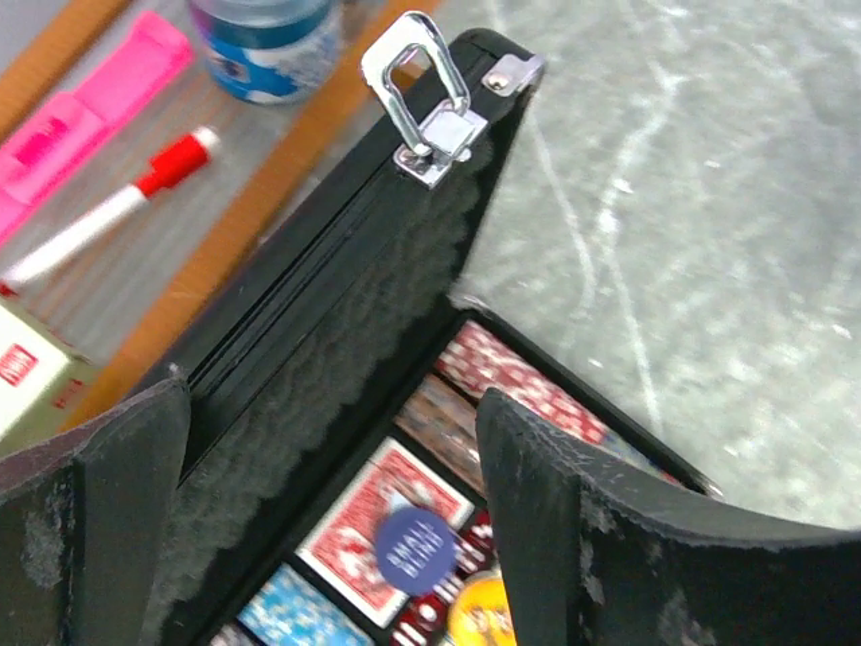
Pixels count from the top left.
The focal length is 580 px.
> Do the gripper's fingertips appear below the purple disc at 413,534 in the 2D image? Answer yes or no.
No
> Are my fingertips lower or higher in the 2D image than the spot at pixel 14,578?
Higher
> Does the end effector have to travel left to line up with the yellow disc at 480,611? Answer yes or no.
No
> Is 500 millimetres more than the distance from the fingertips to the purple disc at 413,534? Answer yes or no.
Yes
